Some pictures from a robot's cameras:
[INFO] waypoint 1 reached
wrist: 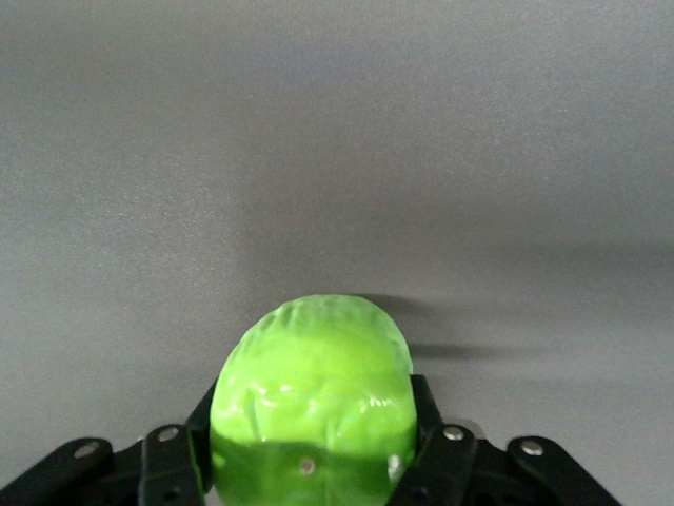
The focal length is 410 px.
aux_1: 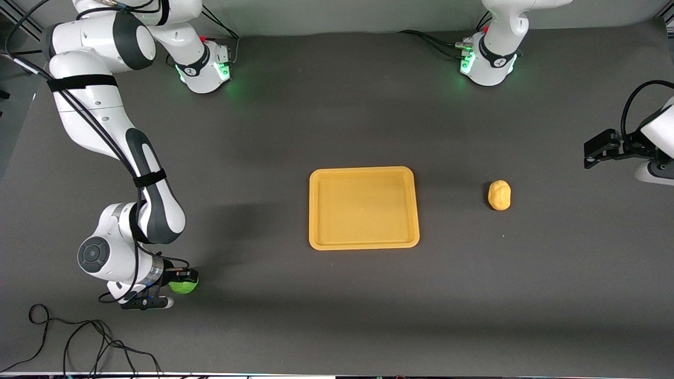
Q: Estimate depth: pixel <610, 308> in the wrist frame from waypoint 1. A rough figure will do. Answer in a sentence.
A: The estimated depth of pixel <610, 308> in the wrist frame from waypoint 1 from the camera is 169 millimetres.
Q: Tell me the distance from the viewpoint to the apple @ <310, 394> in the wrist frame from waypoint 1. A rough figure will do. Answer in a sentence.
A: From the look of it, the apple @ <310, 394> in the wrist frame from waypoint 1 is 104 millimetres from the camera.
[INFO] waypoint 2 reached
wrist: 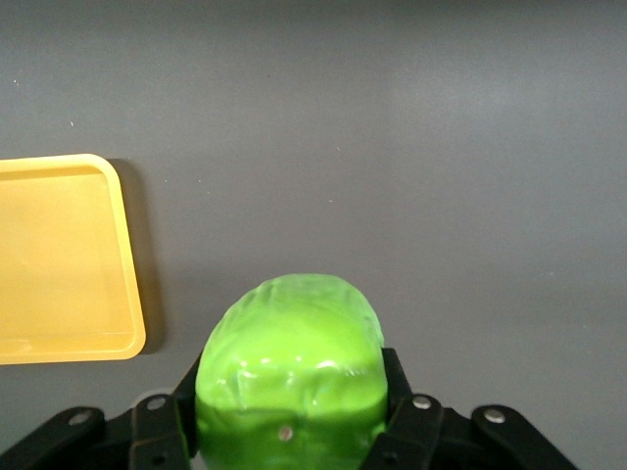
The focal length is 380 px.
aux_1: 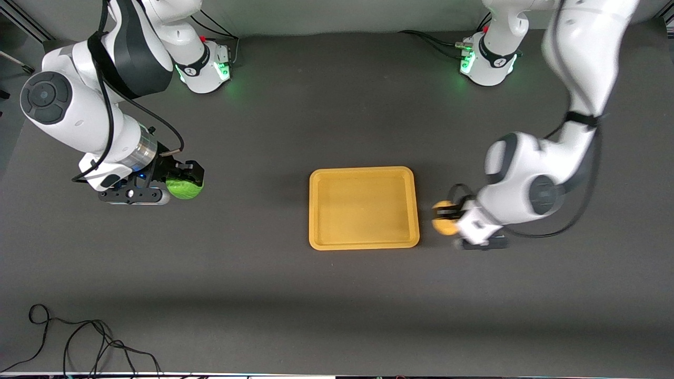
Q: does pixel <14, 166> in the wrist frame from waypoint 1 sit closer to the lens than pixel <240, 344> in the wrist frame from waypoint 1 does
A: No.
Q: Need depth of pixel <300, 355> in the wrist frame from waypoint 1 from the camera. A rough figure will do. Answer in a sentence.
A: Pixel <300, 355> in the wrist frame from waypoint 1 appears at a camera distance of 110 millimetres.
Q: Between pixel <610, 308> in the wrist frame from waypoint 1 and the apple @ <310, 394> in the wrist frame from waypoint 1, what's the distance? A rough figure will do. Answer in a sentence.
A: In the real scene, pixel <610, 308> in the wrist frame from waypoint 1 and the apple @ <310, 394> in the wrist frame from waypoint 1 are separated by 137 millimetres, point to point.
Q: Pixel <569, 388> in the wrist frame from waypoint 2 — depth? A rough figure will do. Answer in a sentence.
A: The camera sees pixel <569, 388> in the wrist frame from waypoint 2 at a depth of 505 millimetres.
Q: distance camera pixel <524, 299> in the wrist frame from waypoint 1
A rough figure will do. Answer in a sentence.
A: The distance from the camera to pixel <524, 299> in the wrist frame from waypoint 1 is 170 millimetres.
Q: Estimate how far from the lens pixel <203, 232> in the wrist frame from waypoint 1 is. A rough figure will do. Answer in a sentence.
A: The camera is separated from pixel <203, 232> in the wrist frame from waypoint 1 by 175 millimetres.
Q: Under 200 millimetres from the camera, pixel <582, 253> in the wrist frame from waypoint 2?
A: No.
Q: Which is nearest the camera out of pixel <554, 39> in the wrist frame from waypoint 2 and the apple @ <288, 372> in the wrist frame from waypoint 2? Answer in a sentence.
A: Of pixel <554, 39> in the wrist frame from waypoint 2 and the apple @ <288, 372> in the wrist frame from waypoint 2, the camera is closer to the apple @ <288, 372> in the wrist frame from waypoint 2.
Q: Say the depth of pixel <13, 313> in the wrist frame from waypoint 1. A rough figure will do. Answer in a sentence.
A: Pixel <13, 313> in the wrist frame from waypoint 1 lies at roughly 184 millimetres from the camera.
